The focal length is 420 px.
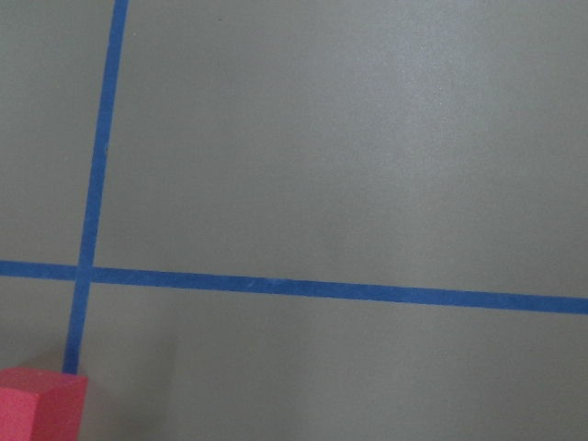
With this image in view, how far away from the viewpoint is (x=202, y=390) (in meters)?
0.263

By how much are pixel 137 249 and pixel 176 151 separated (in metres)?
0.071

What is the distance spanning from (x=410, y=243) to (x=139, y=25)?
245 millimetres

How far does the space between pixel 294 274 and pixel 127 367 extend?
0.121 m

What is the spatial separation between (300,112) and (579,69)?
194mm

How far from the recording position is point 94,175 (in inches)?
11.32

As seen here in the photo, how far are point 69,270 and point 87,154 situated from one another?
0.259 feet

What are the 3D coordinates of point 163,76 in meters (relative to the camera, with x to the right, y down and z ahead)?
(-0.092, -0.100, 0.298)

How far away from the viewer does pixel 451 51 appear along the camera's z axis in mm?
294

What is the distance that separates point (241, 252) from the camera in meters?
0.276

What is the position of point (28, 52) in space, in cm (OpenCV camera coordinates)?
(-19.2, -12.0, 30.4)

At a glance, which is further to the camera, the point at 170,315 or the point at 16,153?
the point at 16,153

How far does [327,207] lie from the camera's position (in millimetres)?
279

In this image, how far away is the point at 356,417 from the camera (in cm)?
25.8

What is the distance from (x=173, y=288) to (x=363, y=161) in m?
0.150

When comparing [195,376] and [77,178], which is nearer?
[195,376]

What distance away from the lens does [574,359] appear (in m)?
0.260

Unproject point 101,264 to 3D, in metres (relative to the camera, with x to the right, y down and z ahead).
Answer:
(-0.126, 0.030, 0.278)

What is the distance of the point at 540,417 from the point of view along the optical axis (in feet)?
0.838

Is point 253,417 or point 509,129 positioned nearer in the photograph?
point 253,417

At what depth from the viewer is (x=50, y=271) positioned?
278 millimetres
